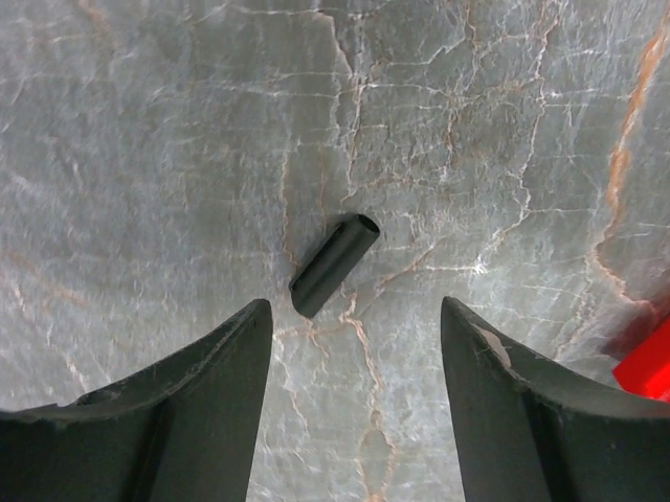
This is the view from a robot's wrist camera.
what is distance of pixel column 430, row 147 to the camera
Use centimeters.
14.1 cm
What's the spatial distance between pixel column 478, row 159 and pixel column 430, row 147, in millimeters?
16 mm
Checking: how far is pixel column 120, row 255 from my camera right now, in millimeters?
165 mm
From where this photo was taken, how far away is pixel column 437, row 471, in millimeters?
223 mm
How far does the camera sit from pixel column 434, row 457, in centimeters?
21.8 cm
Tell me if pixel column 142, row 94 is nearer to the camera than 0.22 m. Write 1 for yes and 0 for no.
1
